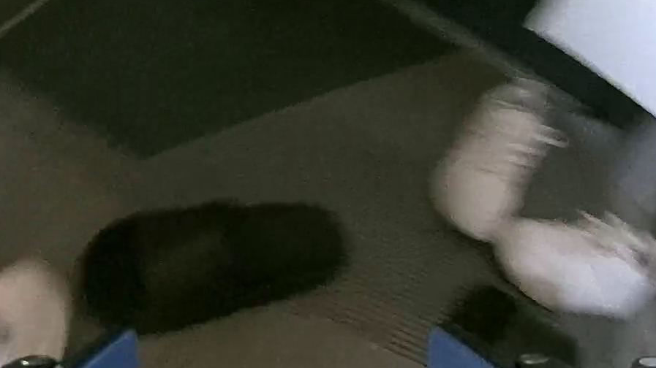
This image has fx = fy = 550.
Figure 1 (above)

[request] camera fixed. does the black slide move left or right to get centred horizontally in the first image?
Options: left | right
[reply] right
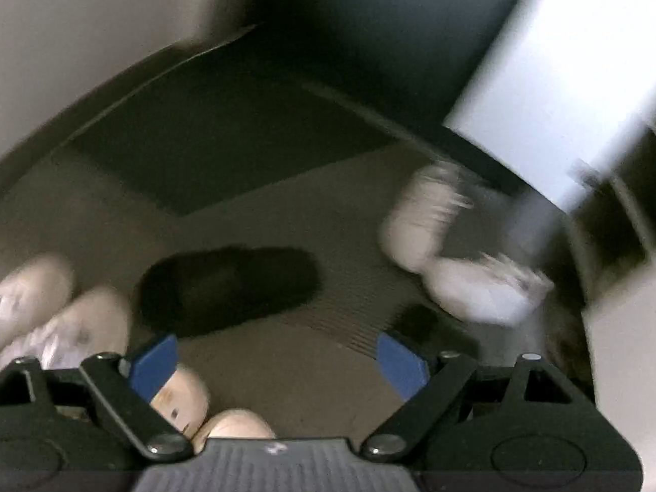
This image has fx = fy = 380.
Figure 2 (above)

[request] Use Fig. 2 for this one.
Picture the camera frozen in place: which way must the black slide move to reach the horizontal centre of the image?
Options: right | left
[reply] right
